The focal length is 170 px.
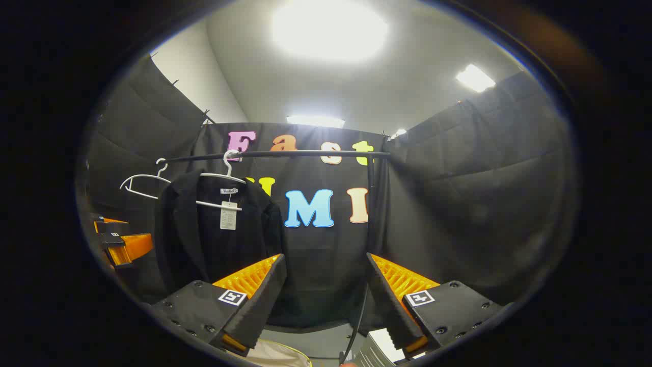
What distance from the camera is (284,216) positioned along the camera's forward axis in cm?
109.1

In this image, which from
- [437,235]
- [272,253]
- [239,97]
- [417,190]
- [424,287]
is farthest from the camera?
[239,97]

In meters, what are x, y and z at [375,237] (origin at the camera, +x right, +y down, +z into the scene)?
(0.334, 0.396, 1.059)

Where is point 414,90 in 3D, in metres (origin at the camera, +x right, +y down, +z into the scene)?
(1.484, -1.864, 2.032)

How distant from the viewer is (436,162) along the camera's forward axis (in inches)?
30.07

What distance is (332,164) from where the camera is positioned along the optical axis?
1272mm

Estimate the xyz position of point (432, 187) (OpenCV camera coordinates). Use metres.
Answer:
(0.575, 0.000, 0.759)

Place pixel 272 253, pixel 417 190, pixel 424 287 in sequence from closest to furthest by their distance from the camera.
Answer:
1. pixel 424 287
2. pixel 272 253
3. pixel 417 190

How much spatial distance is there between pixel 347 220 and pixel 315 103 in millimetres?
2460

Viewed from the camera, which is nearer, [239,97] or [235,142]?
[235,142]

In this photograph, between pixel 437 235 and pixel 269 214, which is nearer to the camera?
pixel 269 214

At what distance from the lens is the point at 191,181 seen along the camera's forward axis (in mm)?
327

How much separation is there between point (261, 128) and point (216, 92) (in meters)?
1.616

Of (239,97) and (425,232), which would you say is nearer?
(425,232)

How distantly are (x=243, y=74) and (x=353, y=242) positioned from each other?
2.894 metres

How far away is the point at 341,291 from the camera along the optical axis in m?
0.939

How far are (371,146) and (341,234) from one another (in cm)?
89.2

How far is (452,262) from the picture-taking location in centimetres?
51.2

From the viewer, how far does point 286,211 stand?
3.634 feet

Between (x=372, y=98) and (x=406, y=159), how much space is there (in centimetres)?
205.2

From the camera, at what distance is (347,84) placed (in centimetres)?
211.4

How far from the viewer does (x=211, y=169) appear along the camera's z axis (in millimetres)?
1120

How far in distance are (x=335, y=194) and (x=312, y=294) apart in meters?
0.850
